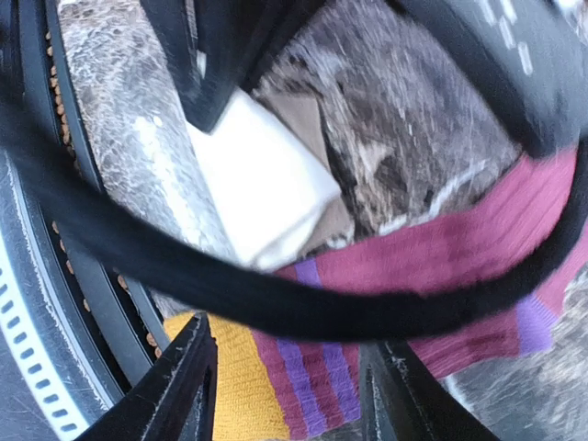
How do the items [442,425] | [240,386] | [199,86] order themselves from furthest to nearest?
[240,386] → [199,86] → [442,425]

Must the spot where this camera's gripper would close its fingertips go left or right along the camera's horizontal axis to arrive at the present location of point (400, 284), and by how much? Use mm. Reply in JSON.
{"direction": "right", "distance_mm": 51}

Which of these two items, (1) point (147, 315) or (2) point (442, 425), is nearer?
(2) point (442, 425)

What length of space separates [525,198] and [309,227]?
11.9cm

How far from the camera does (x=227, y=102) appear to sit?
0.11 meters

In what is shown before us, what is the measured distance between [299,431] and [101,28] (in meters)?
0.26

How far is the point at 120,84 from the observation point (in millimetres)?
148

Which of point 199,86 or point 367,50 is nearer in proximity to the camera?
point 199,86

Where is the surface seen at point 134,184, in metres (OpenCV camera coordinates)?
(-0.075, -0.019, 0.145)

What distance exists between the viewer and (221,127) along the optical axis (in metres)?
0.11

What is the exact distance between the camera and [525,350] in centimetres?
11.8

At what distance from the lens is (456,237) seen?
131 mm

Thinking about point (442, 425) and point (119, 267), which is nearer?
point (442, 425)

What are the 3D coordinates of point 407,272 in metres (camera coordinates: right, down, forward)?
(0.055, 0.023, 0.133)

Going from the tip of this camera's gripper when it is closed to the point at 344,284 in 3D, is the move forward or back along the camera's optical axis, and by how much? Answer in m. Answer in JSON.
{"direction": "forward", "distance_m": 0.053}

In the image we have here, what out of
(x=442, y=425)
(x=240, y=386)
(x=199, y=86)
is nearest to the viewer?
(x=442, y=425)

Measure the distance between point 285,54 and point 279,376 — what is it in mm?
155

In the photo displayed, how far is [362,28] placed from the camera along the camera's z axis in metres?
0.14

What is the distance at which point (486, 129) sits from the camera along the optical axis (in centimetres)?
13.8

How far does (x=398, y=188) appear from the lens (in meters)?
0.14

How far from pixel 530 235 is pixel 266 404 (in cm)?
15.7

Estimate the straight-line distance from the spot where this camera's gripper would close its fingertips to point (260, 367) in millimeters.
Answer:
62

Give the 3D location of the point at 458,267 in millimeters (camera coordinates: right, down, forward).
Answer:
(81, 22, 131)

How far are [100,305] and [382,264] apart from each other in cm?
14.4

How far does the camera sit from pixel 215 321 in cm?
13.2

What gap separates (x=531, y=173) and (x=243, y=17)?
0.16 metres

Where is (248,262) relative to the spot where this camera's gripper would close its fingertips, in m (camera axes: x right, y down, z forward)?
(-0.014, -0.015, 0.031)
